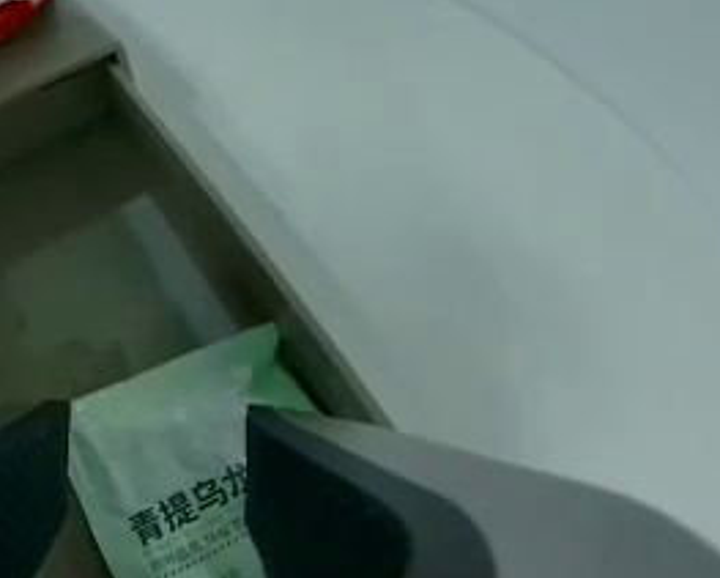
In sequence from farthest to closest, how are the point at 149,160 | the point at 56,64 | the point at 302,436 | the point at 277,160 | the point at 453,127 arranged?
the point at 453,127 → the point at 277,160 → the point at 149,160 → the point at 56,64 → the point at 302,436

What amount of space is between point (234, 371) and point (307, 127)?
136 millimetres

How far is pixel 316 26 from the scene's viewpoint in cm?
24.8

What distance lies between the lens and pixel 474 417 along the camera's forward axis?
0.178 metres

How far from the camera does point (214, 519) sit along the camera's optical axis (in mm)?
123

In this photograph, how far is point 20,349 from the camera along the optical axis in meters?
0.127

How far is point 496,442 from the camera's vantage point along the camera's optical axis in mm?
177

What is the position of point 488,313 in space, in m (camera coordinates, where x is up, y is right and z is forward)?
(-0.011, 0.056, 0.197)

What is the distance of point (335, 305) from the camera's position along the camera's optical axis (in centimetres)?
17.9

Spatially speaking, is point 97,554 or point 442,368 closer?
point 97,554

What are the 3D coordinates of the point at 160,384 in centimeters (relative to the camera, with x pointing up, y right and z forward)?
(-3.4, -6.3, 12.8)

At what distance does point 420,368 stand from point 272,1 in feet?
0.834

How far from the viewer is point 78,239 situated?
149mm

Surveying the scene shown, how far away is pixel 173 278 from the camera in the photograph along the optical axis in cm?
15.7

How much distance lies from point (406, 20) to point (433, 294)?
0.651 ft

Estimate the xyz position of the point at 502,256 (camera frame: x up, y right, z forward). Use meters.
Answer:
(0.014, 0.067, 0.210)

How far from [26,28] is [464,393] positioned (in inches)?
9.60

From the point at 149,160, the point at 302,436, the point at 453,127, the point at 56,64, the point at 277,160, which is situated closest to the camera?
the point at 302,436

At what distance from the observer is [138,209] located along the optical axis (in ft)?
0.533

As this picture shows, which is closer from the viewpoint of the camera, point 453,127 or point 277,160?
point 277,160

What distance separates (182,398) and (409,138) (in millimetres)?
172

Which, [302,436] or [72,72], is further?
[72,72]

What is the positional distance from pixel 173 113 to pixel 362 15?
158mm
